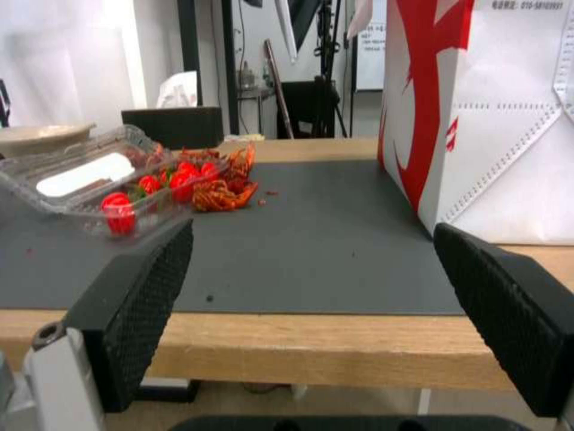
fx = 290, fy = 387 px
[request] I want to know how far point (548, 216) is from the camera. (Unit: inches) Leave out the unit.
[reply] 10.4
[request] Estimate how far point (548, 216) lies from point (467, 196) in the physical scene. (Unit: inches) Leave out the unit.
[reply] 2.9
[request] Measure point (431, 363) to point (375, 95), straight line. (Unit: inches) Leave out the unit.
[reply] 108.0
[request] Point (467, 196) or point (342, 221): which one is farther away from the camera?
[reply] point (342, 221)
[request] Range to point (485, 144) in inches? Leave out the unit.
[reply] 10.1
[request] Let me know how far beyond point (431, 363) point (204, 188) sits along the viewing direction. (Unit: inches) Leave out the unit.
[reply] 7.7
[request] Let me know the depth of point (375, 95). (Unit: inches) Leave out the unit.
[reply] 105.2
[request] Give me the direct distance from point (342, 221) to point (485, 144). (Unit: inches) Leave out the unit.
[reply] 5.7
